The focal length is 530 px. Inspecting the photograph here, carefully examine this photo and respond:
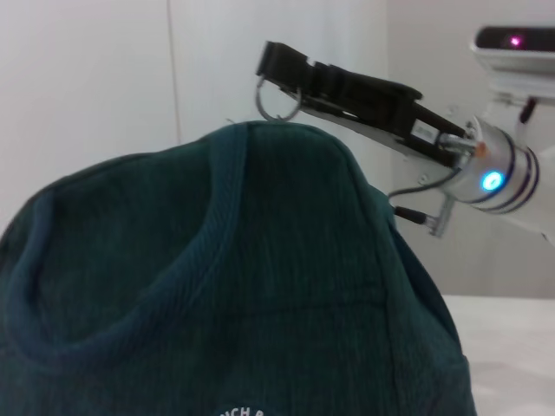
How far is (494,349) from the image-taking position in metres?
0.600

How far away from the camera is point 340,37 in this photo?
123.1 centimetres

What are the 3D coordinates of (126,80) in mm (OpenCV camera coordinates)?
(-167, -150, 610)

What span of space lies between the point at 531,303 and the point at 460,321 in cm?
15.2

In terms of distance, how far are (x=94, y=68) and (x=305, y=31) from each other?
1.917ft

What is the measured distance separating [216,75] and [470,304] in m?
0.507

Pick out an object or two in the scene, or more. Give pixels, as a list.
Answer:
- ring-pull [277,97]

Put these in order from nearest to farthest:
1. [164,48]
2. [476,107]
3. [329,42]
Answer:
[164,48], [329,42], [476,107]

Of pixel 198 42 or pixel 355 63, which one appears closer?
pixel 198 42

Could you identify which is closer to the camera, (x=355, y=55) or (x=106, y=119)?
(x=106, y=119)

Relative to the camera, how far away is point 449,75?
1.555 meters

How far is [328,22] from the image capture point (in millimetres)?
1163

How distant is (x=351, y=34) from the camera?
1303mm

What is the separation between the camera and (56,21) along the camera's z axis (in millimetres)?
526

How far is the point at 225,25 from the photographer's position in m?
0.797

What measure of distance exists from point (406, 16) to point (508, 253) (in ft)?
2.494

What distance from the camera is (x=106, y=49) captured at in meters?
0.583

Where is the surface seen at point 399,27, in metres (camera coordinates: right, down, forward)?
(0.385, -0.555, 1.610)
